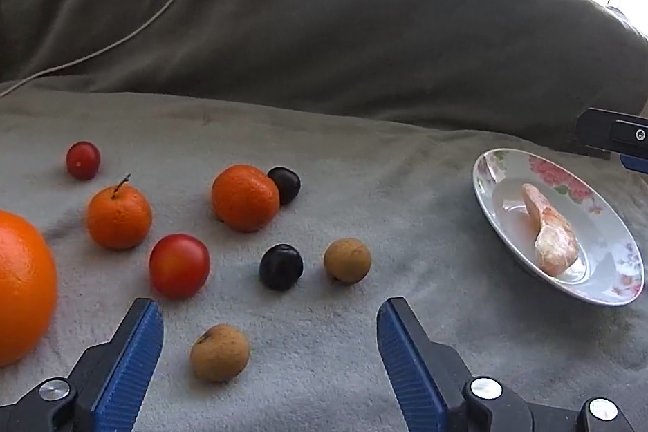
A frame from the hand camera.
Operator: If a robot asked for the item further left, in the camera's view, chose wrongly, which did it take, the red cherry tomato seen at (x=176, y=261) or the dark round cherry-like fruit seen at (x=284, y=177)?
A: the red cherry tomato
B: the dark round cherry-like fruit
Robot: B
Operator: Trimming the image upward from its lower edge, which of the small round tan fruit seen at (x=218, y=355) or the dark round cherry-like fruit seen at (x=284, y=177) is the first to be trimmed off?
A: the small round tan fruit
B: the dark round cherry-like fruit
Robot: A
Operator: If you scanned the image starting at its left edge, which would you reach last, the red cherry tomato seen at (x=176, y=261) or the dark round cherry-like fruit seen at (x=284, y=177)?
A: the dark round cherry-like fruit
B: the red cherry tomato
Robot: A
